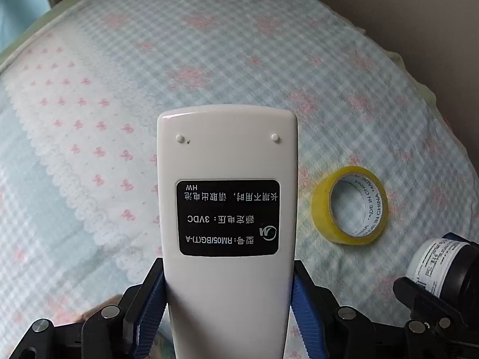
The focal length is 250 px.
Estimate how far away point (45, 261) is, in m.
0.277
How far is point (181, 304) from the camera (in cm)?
10.2
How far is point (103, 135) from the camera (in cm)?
31.1
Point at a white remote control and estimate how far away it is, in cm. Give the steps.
Location: (226, 160)
Edges: (162, 252), (294, 252)
Span in the image = 294 - 162 = 132 px
Real span ~ 5.4 cm
Depth = focal length * real span / span in the image = 250 * 5.4 / 132 = 10.2 cm
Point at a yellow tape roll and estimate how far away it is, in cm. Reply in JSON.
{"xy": [373, 193], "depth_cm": 31.3}
